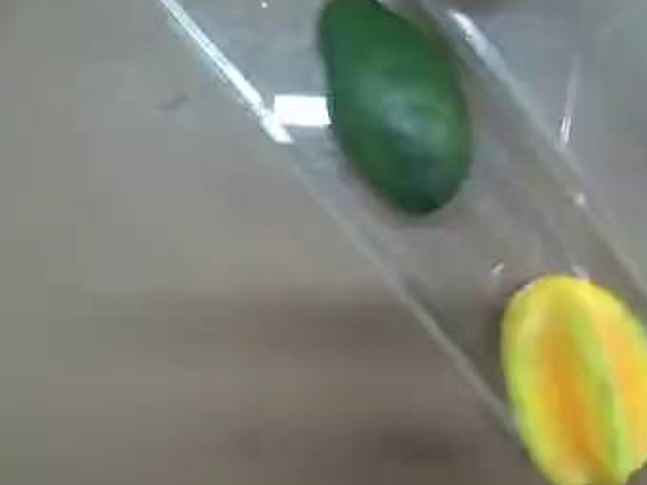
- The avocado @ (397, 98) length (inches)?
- I'd say 3.5 inches.
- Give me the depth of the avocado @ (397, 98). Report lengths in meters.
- Approximately 0.295 meters.
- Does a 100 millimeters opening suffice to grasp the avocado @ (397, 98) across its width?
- yep
